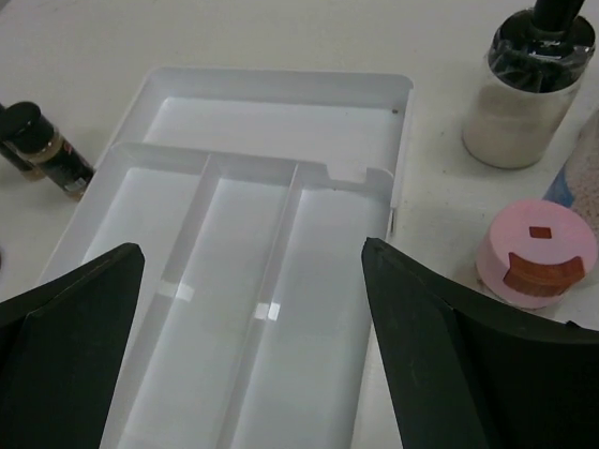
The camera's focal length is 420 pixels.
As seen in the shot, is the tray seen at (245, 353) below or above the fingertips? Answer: below
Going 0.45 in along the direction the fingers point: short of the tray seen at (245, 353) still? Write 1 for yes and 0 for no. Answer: 1
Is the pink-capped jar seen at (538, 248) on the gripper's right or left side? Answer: right
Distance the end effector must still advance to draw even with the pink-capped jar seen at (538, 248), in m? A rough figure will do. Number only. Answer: 0.03
